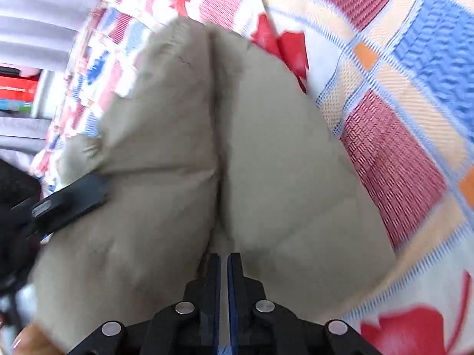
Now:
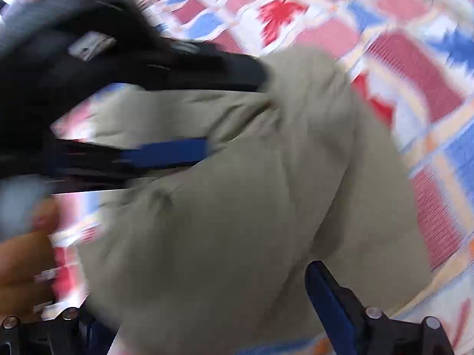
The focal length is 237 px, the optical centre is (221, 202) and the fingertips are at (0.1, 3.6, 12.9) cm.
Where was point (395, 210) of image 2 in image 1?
[321, 178]
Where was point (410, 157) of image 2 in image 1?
[340, 90]
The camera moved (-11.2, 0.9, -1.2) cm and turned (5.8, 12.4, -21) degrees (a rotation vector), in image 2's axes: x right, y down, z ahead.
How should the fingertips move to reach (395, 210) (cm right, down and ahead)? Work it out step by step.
In image 1: (321, 178)
Lens distortion: too large to triangulate
Depth by eye ≈ 15.4 cm
Right of the camera ≈ 14.1 cm
Down from the camera ≈ 0.7 cm
From the fingertips = (right, down, depth) − fingertips = (14.1, 0.7, 15.4) − (0.1, 3.6, 12.9) = (14.0, -2.9, 2.5) cm
Between the fingers? no
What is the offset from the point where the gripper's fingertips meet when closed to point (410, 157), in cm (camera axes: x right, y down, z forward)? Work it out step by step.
In image 1: (340, 90)
Lens distortion: too large to triangulate
Depth by eye ≈ 17.5 cm
Right of the camera ≈ 18.6 cm
Down from the camera ≈ -4.5 cm
From the fingertips = (right, down, depth) − fingertips = (18.6, -4.5, 17.5) − (0.1, 3.6, 12.9) = (18.5, -8.1, 4.6) cm
Between the fingers? no
